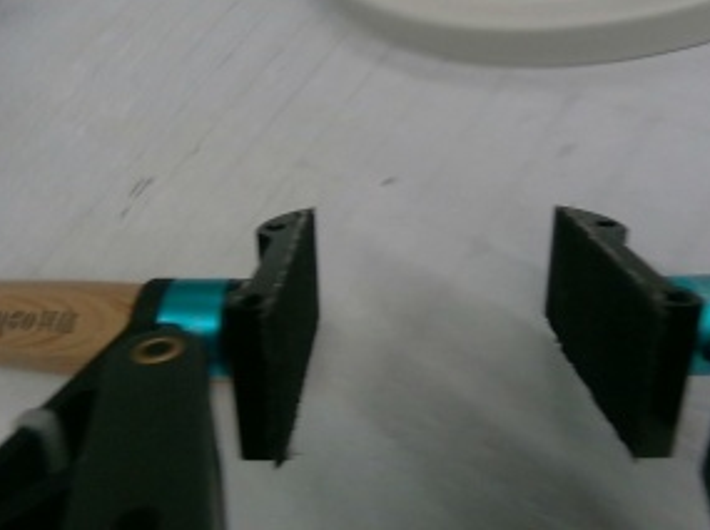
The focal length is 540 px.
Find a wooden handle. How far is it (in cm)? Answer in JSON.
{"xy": [38, 324], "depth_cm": 13.0}
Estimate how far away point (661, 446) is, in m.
0.071
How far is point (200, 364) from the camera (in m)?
0.065
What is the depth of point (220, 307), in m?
0.078
